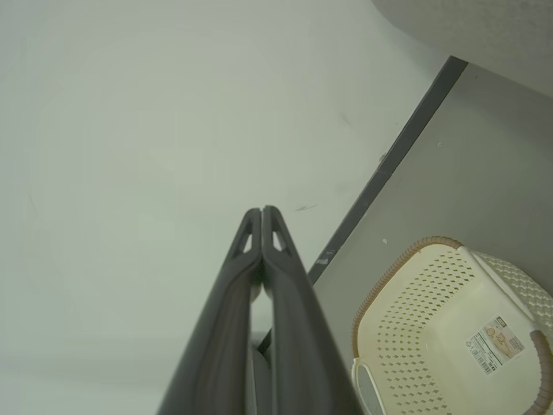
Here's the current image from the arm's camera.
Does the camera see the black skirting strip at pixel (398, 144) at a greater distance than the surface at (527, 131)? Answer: Yes.
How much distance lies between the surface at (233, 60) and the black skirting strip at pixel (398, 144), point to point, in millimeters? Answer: 400 millimeters.
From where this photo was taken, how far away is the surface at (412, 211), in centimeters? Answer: 62.1 centimeters.
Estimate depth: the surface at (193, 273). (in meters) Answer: 0.823 meters.
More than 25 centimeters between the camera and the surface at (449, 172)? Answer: Yes.
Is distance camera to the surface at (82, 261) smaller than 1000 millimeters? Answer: Yes.
